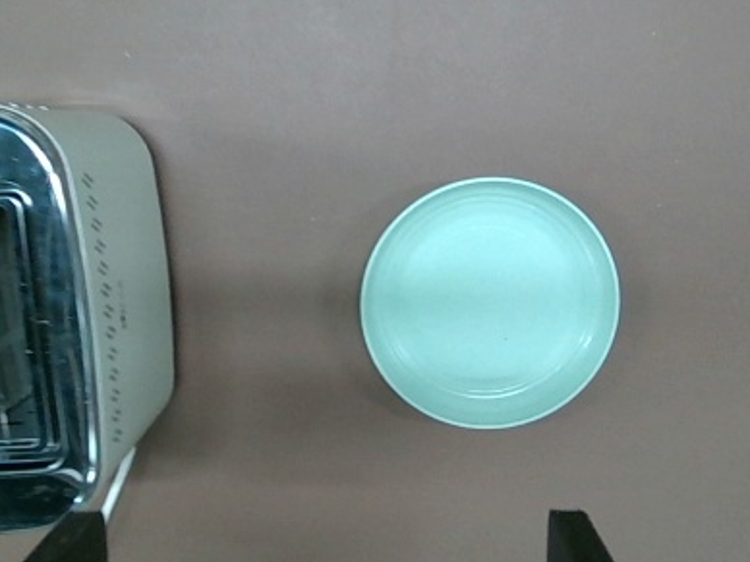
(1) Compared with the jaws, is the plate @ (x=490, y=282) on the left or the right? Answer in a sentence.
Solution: The plate @ (x=490, y=282) lies to the gripper's right.
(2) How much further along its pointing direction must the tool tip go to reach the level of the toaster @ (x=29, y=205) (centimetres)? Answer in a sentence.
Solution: Only counting the approach direction, the toaster @ (x=29, y=205) is forward of the fingertip plane by 24.7 cm.
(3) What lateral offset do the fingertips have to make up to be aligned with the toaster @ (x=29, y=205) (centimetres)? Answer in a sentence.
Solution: Seen from the wrist camera, the toaster @ (x=29, y=205) is offset from the fingertips by 17.9 cm to the left.
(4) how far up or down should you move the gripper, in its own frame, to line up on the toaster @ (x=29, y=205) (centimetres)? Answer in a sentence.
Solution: In the gripper's frame, the toaster @ (x=29, y=205) sits relative to its pointing line, up or down, at 6.2 cm up.
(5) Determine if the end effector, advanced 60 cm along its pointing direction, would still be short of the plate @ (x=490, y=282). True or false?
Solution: False
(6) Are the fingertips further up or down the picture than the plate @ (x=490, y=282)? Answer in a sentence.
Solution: The fingertips are further down in the picture.
